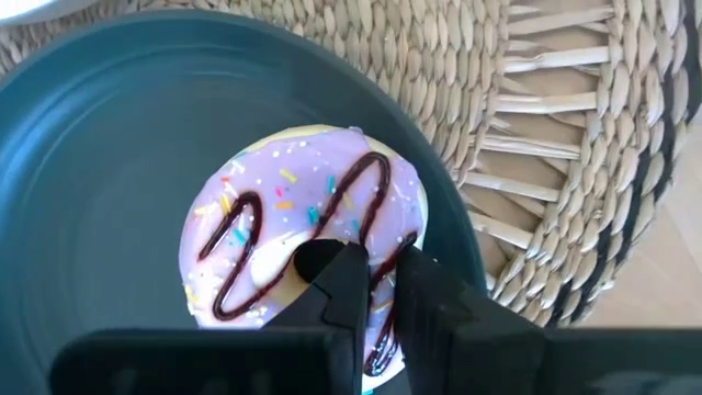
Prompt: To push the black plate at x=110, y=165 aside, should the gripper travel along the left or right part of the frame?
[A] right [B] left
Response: [B] left

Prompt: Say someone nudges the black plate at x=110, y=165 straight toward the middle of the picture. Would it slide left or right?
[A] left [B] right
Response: [B] right

